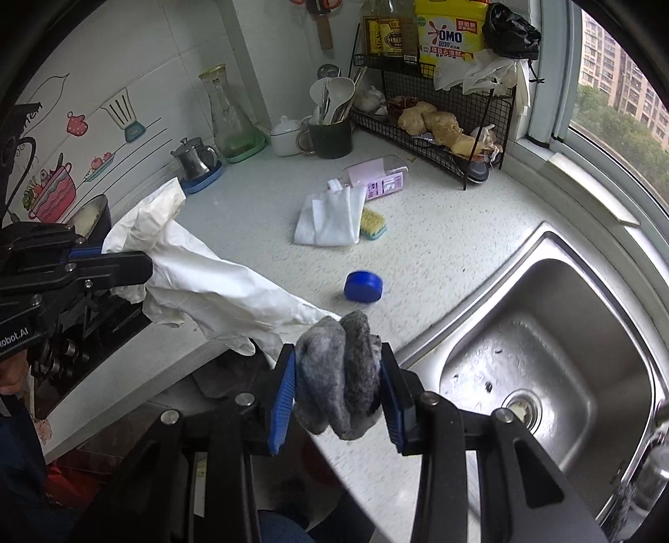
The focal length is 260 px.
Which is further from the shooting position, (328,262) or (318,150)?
(318,150)

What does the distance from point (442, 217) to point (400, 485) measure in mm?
362

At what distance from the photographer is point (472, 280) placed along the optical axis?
29.6 centimetres

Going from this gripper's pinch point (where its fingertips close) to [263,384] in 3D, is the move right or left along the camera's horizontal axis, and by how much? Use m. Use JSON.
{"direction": "left", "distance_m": 0.027}

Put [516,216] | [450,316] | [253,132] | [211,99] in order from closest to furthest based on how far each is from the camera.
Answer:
[450,316]
[516,216]
[211,99]
[253,132]

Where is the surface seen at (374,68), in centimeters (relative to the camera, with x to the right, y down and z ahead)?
(8.5, -48.8, 41.6)

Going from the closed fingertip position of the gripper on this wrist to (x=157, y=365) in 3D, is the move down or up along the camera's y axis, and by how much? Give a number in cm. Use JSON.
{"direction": "down", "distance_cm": 8.3}

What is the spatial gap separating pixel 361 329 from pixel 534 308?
1.553 feet

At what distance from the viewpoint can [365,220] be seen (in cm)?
34.6

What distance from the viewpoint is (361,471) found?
0.20m

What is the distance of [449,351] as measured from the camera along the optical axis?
258 millimetres

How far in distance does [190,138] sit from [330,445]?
74.7cm

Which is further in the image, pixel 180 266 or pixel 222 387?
pixel 222 387

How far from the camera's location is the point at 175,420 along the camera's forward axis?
6.0cm

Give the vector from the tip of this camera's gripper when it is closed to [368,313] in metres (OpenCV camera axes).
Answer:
(0.036, -0.002, 0.167)

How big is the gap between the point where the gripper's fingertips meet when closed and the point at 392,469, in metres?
0.17

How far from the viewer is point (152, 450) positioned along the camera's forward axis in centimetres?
4.7

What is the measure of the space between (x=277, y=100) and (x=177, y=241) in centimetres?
52.8

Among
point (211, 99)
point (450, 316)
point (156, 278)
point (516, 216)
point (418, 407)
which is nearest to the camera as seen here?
point (418, 407)

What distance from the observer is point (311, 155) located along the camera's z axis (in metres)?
0.52

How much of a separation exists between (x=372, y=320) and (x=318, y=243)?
139 mm

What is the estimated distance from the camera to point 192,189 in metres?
0.51

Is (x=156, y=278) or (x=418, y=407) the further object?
(x=156, y=278)

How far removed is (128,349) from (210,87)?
563 millimetres

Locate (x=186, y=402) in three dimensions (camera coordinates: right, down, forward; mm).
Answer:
(-373, 294, 504)

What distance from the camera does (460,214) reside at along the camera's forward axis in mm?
359

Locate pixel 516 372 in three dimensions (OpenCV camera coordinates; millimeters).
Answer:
(347, 171, 381)
